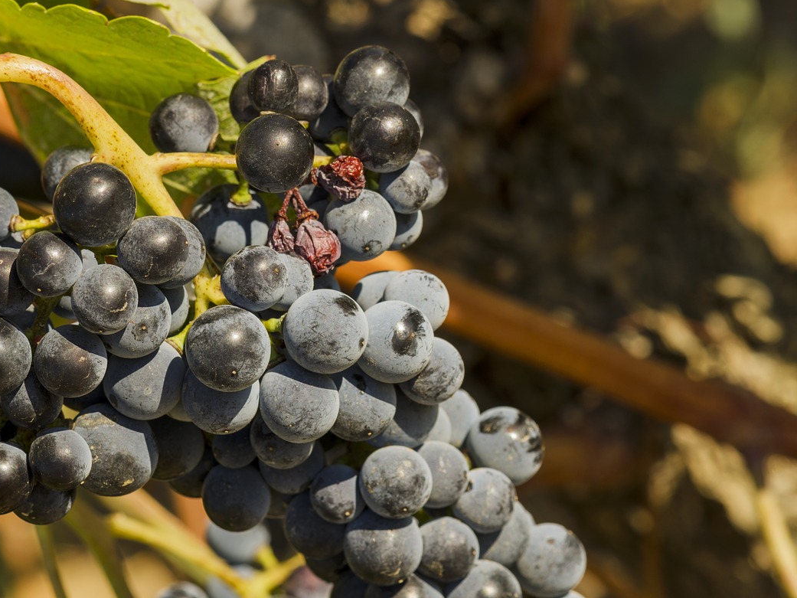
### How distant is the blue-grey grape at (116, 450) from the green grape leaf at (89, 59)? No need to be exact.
3 inches

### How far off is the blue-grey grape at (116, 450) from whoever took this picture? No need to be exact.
8 inches

